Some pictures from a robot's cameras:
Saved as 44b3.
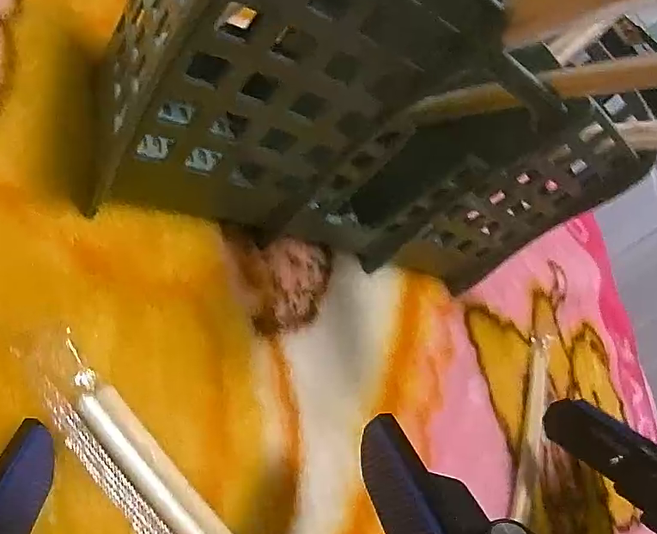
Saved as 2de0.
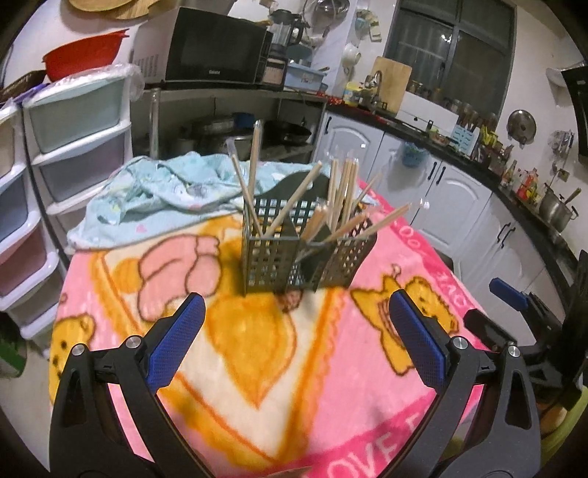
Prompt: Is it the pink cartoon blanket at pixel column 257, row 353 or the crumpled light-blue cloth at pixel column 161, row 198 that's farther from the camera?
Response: The crumpled light-blue cloth.

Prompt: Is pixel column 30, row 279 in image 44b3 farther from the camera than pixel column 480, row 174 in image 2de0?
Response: No.

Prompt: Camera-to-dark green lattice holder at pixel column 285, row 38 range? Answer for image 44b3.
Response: 11.0 centimetres.

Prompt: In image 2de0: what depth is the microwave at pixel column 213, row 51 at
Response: 52.3 centimetres.

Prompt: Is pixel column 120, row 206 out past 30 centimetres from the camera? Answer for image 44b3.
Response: No.

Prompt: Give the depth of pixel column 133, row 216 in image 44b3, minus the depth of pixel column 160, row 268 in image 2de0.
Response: -16.1 centimetres.

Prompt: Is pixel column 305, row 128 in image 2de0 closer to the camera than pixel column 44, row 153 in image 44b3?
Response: No.

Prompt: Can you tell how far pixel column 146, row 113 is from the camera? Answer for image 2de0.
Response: 74.9 centimetres.

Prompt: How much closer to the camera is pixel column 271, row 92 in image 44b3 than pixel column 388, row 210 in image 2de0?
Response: 50.7 centimetres.

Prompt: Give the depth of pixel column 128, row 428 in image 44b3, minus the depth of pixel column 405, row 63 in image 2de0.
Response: -130.0 centimetres.

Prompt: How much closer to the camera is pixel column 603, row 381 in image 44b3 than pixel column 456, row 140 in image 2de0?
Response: 104.3 centimetres.

